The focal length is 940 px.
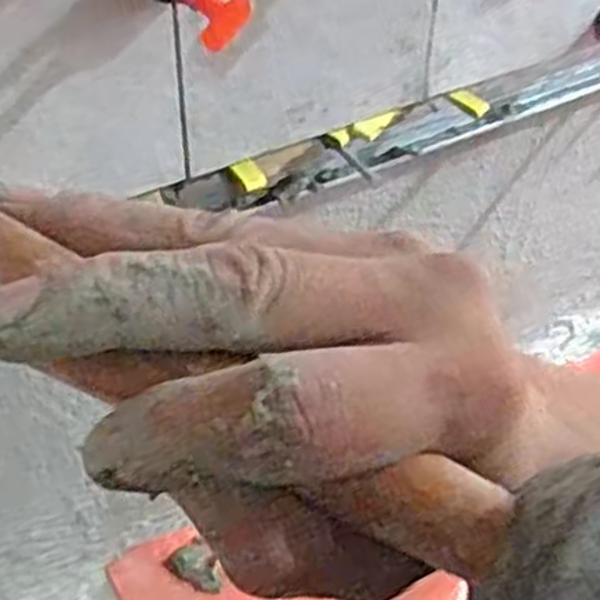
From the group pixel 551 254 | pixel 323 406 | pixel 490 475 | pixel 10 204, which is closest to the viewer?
pixel 323 406

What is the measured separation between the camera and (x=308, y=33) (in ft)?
1.53

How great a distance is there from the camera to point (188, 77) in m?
0.45

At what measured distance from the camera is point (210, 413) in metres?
0.17

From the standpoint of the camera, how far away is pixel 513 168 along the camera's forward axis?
2.232 ft

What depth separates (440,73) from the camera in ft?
1.75

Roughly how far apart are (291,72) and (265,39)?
32 mm

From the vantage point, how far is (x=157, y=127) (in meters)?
0.46

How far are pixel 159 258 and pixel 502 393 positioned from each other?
74mm

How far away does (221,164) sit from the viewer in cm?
49.4

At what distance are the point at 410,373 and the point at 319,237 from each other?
0.170 feet

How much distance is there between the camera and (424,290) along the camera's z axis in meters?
0.20

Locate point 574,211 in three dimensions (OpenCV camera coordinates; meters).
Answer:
(0.228, -0.073, 0.761)

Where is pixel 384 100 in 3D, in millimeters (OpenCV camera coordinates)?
(48, -113, 525)

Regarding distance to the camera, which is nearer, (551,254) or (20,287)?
(20,287)

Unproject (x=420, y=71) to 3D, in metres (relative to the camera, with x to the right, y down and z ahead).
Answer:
(0.068, -0.130, 0.525)

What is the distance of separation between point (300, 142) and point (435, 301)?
32.9cm

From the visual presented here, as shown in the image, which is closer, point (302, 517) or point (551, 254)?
point (302, 517)

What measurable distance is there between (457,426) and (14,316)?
0.09 metres

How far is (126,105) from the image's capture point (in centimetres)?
43.9

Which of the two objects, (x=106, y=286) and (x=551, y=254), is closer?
(x=106, y=286)

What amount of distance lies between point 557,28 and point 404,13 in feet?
0.41

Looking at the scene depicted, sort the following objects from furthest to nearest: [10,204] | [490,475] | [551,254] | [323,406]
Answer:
[551,254]
[10,204]
[490,475]
[323,406]
